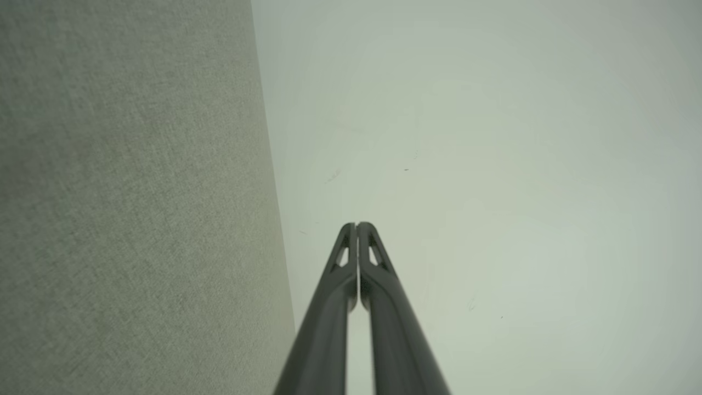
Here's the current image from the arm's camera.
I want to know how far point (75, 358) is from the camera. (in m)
0.113 m

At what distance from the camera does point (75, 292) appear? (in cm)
11.3 cm

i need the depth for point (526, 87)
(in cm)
52.1 cm

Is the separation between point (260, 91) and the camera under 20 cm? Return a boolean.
False

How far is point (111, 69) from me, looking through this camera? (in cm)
12.7 cm

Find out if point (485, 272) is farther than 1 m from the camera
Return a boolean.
False

